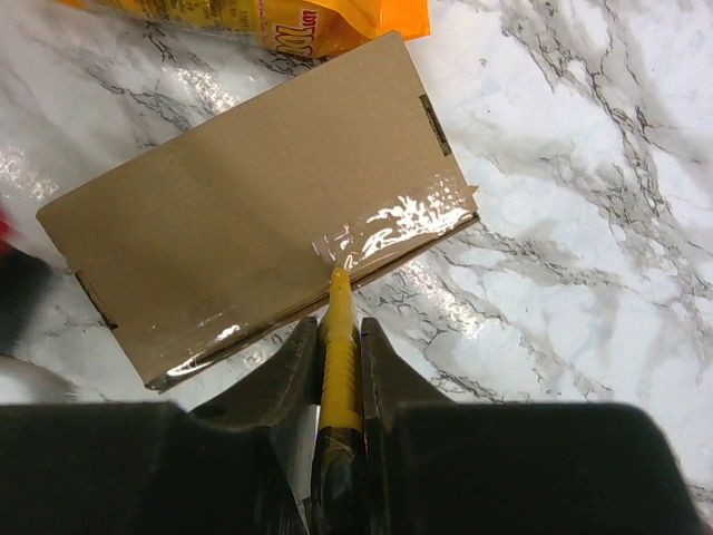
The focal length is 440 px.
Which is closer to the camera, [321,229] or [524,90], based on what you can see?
[321,229]

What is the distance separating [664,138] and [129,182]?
0.310m

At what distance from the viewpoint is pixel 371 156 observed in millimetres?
197

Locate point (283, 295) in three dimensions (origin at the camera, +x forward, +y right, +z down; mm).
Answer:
(204, -35, 12)

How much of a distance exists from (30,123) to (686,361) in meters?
0.433

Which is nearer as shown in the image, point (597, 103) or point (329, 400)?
point (329, 400)

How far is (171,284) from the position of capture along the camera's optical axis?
0.197m

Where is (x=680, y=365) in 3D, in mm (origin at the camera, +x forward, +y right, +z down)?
(301, 223, 66)

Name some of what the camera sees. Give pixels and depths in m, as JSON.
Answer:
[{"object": "box", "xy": [256, 212], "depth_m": 0.196}, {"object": "yellow ridged cutter", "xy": [340, 362], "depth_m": 0.110}]

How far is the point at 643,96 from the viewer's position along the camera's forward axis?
0.269m

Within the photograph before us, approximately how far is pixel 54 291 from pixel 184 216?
0.112 m

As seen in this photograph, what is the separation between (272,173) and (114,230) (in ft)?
0.242

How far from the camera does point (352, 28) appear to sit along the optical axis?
20.6cm

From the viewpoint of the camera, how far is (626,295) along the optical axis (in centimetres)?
28.8

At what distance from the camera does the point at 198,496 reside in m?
0.043

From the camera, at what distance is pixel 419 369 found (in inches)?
10.91

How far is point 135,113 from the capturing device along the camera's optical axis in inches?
9.24

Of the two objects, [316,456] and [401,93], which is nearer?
[316,456]
